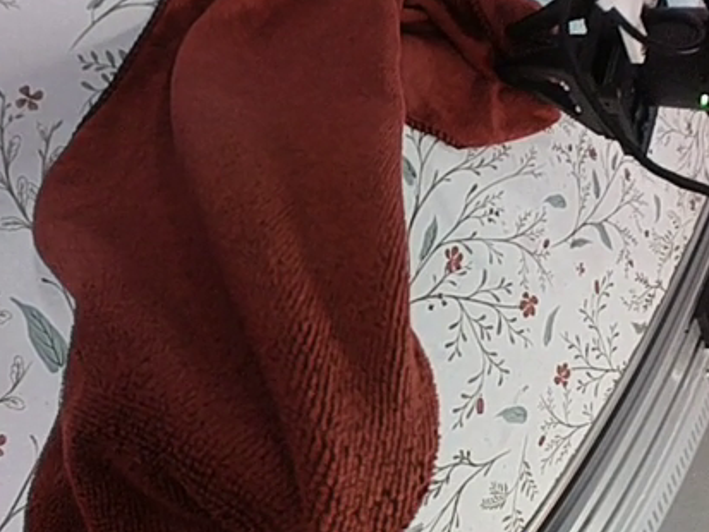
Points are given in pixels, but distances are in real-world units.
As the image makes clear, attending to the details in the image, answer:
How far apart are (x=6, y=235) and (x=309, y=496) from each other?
0.642 ft

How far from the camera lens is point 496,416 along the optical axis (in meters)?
0.356

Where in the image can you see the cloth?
(248,261)

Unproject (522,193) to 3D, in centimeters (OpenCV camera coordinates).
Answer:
(11.5, -4.9, 38.7)

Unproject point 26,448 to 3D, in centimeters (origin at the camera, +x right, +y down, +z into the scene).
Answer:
(-13.4, 7.8, 20.8)

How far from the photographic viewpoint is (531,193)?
393mm

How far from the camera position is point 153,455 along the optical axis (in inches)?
3.61

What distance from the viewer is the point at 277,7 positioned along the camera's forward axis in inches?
10.94

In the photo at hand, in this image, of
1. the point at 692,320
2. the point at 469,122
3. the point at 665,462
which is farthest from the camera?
the point at 692,320

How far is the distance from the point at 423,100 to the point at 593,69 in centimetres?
10.1

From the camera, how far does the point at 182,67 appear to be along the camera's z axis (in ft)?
0.705

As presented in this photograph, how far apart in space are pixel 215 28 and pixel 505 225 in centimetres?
22.1

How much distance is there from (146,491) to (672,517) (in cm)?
56.3

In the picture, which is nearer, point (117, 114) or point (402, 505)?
point (402, 505)

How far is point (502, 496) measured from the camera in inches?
13.93

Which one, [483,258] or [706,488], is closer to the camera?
[483,258]

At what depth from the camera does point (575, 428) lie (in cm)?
40.2

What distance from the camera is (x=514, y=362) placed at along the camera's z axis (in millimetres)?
367
